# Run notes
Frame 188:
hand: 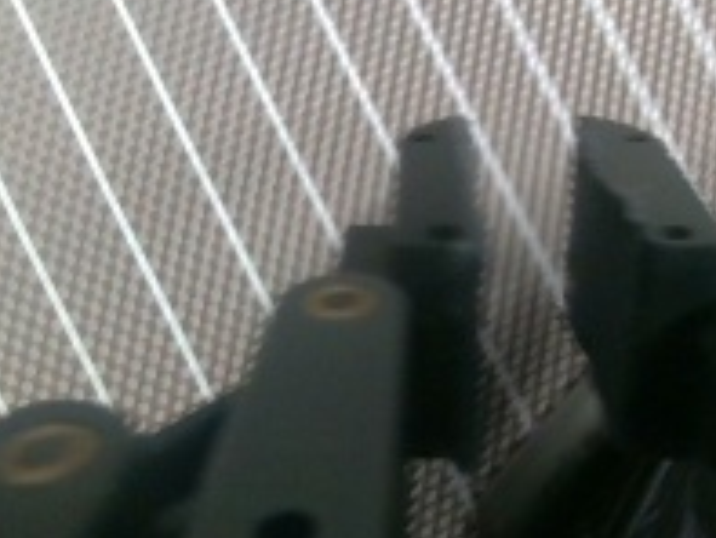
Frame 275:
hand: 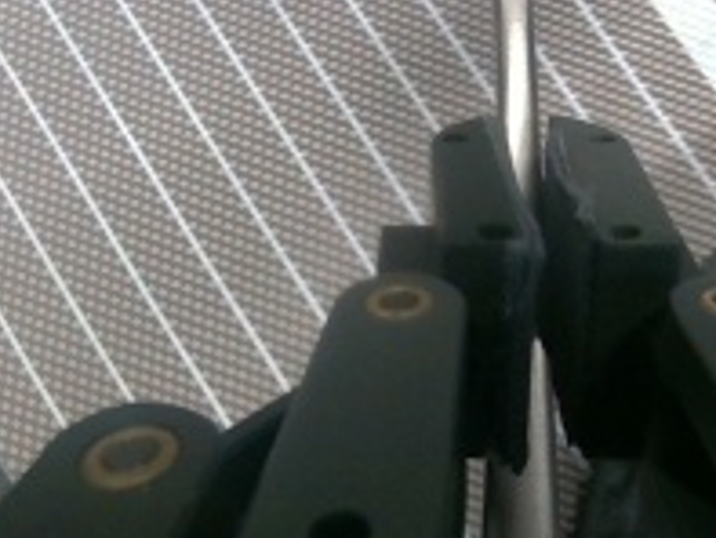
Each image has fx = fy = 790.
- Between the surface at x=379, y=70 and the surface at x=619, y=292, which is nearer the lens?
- The surface at x=619, y=292
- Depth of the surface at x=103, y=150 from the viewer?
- 15.4 centimeters
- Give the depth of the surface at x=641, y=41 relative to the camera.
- 14.5 centimeters
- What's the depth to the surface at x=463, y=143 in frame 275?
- 10.5 centimeters
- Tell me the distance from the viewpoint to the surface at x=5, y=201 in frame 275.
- 15.5 centimeters
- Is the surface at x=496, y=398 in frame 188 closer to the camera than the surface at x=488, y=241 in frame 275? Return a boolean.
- False
